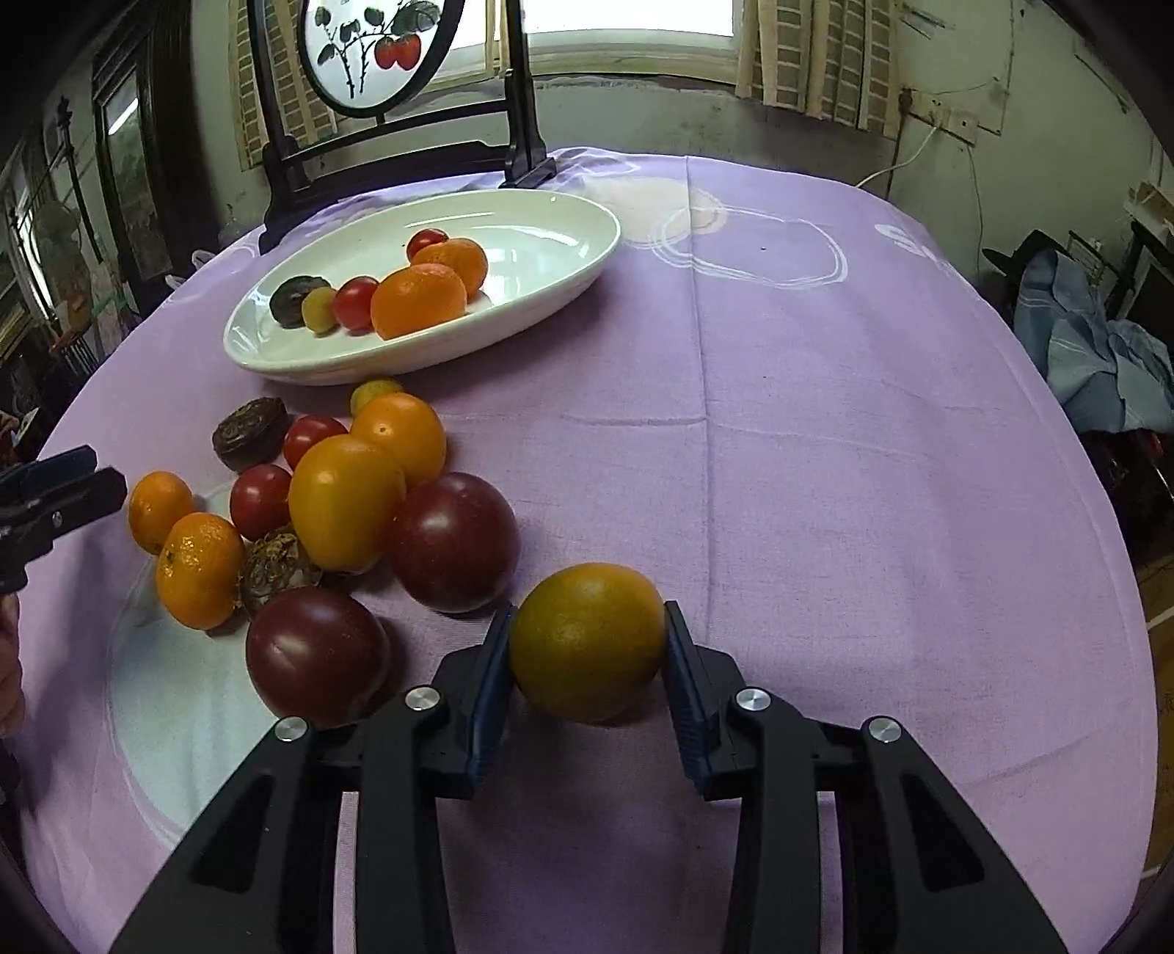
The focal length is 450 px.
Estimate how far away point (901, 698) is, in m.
0.102
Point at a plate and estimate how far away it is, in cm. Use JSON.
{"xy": [526, 263], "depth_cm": 25.8}
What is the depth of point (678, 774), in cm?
10.1
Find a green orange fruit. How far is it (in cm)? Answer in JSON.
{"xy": [588, 641], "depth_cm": 9.2}
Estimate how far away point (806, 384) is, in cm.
18.5
